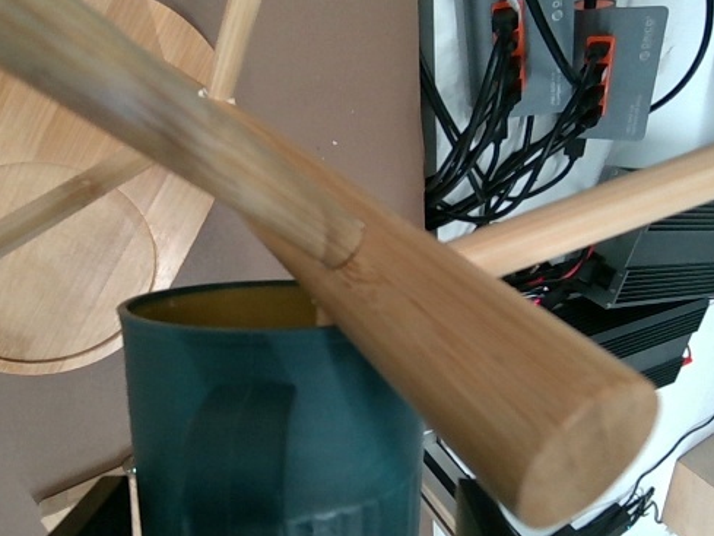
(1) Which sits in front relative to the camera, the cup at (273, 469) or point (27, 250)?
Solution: The cup at (273, 469).
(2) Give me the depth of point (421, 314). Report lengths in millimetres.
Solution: Roughly 84 mm.
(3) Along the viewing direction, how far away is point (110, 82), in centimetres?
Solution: Roughly 6 cm.
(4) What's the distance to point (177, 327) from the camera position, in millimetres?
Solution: Roughly 106 mm.
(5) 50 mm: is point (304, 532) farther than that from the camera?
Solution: Yes.
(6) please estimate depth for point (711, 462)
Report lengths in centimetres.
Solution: Roughly 97 cm.
